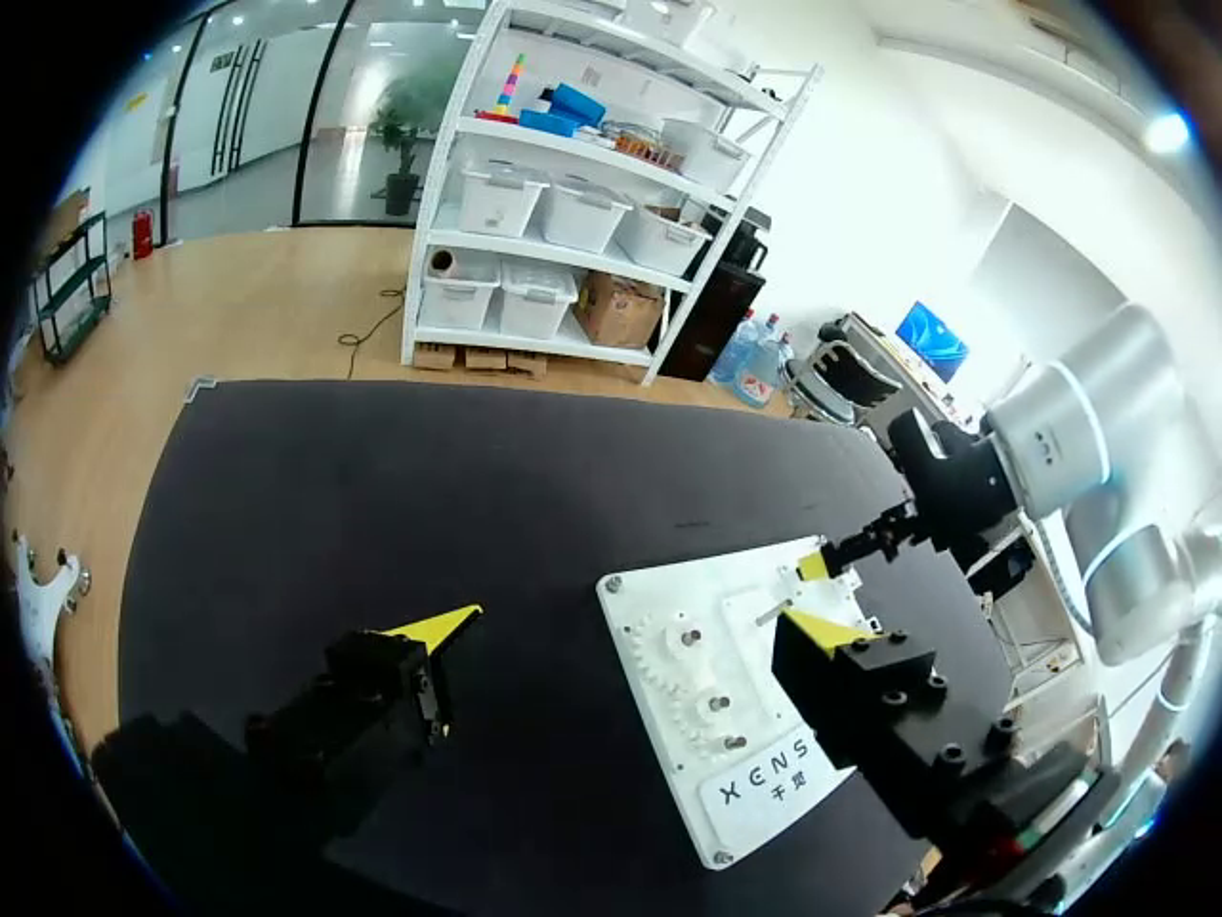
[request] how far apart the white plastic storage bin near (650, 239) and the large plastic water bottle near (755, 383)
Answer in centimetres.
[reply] about 94.8 cm
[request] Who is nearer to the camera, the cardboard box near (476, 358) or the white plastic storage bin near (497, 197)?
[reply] the white plastic storage bin
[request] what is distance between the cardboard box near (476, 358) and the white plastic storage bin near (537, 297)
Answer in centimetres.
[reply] about 34.0 cm
